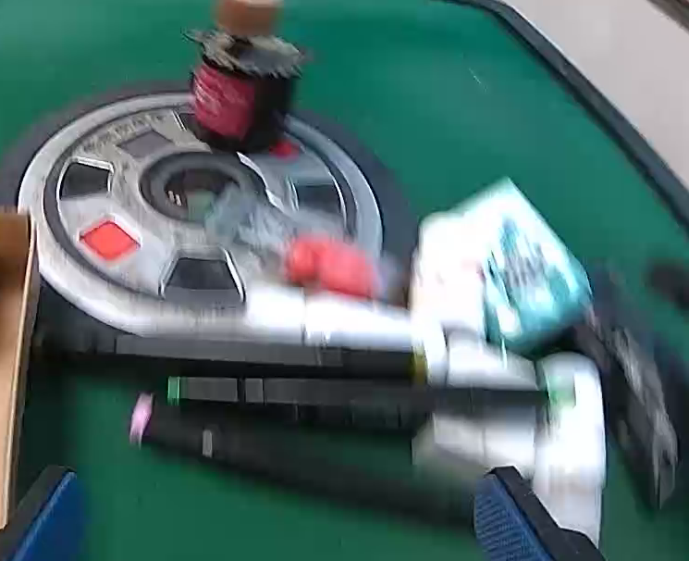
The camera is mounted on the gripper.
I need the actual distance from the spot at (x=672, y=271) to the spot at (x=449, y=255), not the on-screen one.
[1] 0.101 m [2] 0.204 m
1
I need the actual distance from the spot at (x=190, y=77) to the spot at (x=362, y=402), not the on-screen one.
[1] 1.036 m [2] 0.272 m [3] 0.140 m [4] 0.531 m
2
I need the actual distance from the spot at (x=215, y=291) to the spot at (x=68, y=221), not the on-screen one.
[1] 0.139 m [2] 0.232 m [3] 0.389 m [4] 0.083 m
4
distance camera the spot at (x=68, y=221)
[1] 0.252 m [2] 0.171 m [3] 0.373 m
1
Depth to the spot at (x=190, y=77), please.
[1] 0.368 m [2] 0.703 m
1
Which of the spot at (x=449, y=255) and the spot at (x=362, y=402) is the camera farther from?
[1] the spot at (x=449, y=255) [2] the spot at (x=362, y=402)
1
